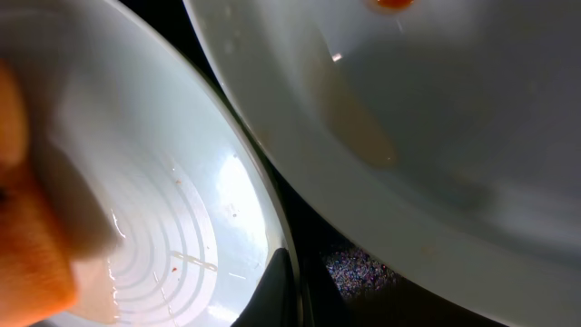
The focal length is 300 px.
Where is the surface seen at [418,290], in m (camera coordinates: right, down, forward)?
(0.042, 0.041, 0.094)

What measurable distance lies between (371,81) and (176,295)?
105 mm

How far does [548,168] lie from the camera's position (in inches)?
2.60

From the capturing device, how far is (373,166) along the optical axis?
0.074 m

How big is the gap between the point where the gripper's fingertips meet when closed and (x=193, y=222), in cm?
3.5

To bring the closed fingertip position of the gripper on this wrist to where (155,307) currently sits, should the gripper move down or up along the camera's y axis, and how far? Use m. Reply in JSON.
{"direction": "down", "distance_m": 0.024}

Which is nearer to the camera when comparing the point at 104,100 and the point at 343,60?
the point at 343,60

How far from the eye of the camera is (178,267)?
109 millimetres

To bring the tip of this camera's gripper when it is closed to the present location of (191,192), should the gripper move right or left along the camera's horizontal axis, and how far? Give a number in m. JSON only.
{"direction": "left", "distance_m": 0.031}

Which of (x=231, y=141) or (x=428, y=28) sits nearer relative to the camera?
(x=428, y=28)

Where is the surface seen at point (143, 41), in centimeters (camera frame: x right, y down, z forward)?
(-3.9, -3.3, 7.9)

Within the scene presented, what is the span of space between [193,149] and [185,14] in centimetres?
3.7

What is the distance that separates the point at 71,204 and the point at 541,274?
150 mm

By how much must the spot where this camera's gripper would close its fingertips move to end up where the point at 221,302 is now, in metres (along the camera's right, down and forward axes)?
(-0.024, 0.017, 0.013)

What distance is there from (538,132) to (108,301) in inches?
6.31

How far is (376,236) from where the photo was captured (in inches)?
2.89

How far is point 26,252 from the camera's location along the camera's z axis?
0.102m

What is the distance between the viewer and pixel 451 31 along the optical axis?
0.198ft

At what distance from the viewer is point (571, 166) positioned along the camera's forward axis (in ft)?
0.212

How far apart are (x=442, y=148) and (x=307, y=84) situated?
0.036m

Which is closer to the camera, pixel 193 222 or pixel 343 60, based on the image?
pixel 343 60

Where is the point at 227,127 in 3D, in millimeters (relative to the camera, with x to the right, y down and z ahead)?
(-17, -10, 81)

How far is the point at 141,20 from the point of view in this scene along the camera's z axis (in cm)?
8.0

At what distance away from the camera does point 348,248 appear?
9.5 centimetres
